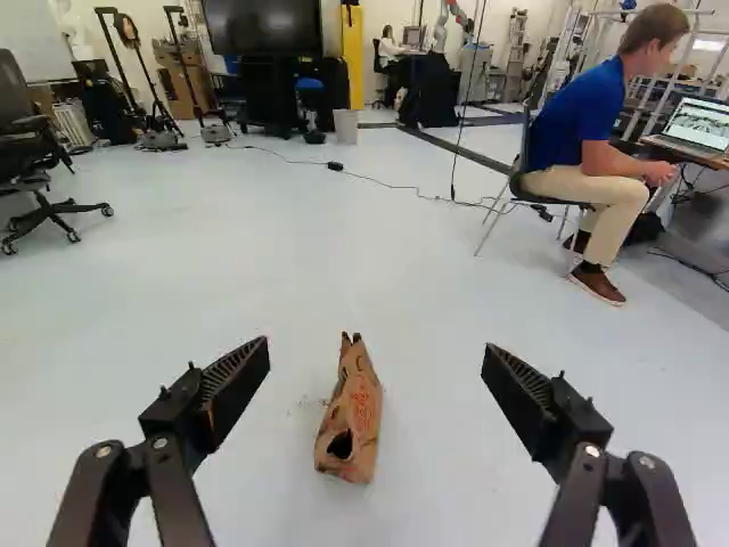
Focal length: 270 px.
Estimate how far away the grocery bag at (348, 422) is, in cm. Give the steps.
Actual span ≈ 42.7 cm
Edge pixels: (342, 478), (358, 333)
Span in pixels = √((358 - 342)² + (478 - 333)²) = 146 px
Depth = focal length × actual span / span in pixels = 270 × 42.7 / 146 = 79.0 cm
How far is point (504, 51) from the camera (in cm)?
614.8
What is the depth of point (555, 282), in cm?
161.0
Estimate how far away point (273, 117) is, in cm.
392.3
